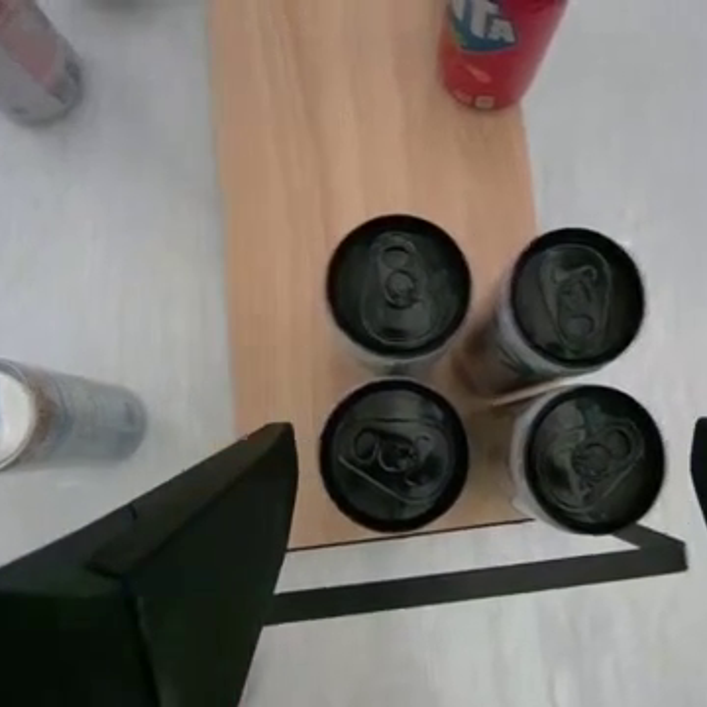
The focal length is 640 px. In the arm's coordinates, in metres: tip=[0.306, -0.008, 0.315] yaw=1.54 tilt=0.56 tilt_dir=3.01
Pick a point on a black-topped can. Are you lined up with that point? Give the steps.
Black-topped can: pixel (393, 454)
Going straight down, the gripper lands at: (442, 472)
Error right in the image ≈ -0.017 m
Error up in the image ≈ 0.006 m
Image right, in the arm's axes = (cos(yaw), sin(yaw)) = (cos(1.54), sin(1.54)) = (0.031, 1.000)
Image up, in the arm's axes = (-sin(yaw), cos(yaw)) = (-1.000, 0.031)
Move = error right × image right + error up × image up = -0.017 × (0.031, 1.000) + 0.006 × (-1.000, 0.031) = (-0.007, -0.017) m
Target = tip + move = (0.306, -0.008) + (-0.007, -0.017) = (0.299, -0.025) m
Length of the move = √((-0.007)² + (-0.017)²) = 0.018 m
Lined up (within 0.02 m)? 0.018 < 0.02, so yes
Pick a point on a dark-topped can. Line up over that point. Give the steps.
Dark-topped can: pixel (560, 326)
Going straight down, the gripper lands at: (442, 472)
Error right in the image ≈ 0.044 m
Error up in the image ≈ 0.054 m
Image right, in the arm's axes = (cos(yaw), sin(yaw)) = (cos(1.54), sin(1.54)) = (0.031, 1.000)
Image up, in the arm's axes = (-sin(yaw), cos(yaw)) = (-1.000, 0.031)
Move = error right × image right + error up × image up = 0.044 × (0.031, 1.000) + 0.054 × (-1.000, 0.031) = (-0.053, 0.046) m
Target = tip + move = (0.306, -0.008) + (-0.053, 0.046) = (0.253, 0.038) m
Length of the move = √((-0.053)² + 0.046²) = 0.070 m
Lined up already (within 0.02 m)? 0.070 ≥ 0.02, so no
